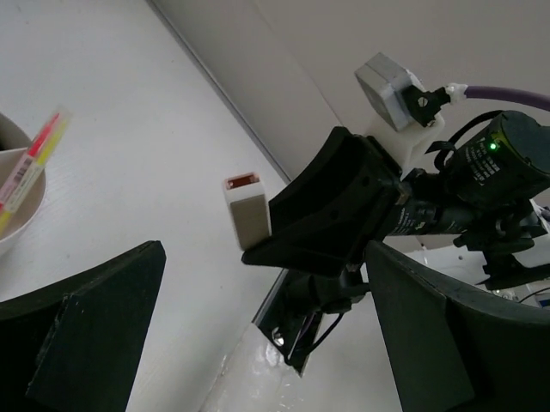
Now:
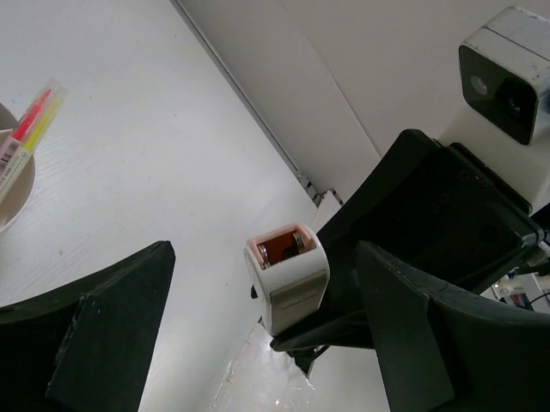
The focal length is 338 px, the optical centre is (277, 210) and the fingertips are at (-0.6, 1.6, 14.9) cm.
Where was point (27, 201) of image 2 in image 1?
[37, 209]
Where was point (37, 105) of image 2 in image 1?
[48, 126]
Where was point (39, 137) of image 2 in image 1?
[49, 154]
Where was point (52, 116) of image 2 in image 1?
[61, 135]
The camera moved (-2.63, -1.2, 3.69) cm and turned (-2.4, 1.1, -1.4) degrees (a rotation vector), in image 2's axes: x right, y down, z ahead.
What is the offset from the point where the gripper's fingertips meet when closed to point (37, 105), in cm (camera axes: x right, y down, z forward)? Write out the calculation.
Same point in image 1: (48, 126)
Lens distortion: small
Corrected for the turn = (48, 126) rotated by (2.4, -1.1, 1.4) degrees = (38, 104)
Disparity in x = 38 - 37 = 1 px, too small to triangulate
Depth ≈ 25.0 cm
Right of the camera ≈ -18.0 cm
Down from the camera ≈ -8.0 cm
Offset = (right, down, depth) - fingertips = (-18.0, -8.0, 25.0) - (-0.6, 1.6, 14.9) = (-17.4, -9.6, 10.1) cm
Between the fingers? no
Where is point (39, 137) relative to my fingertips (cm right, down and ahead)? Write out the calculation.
Same point in image 1: (49, 154)
Lens distortion: small
Corrected for the turn = (49, 154) rotated by (2.4, -1.1, 1.4) degrees = (39, 133)
Disparity in y = 133 - 137 = -4 px, too small to triangulate
Depth ≈ 25.3 cm
Right of the camera ≈ -18.1 cm
Down from the camera ≈ -5.6 cm
Offset = (right, down, depth) - fingertips = (-18.1, -5.6, 25.3) - (-0.6, 1.6, 14.9) = (-17.5, -7.2, 10.4) cm
Between the fingers? no
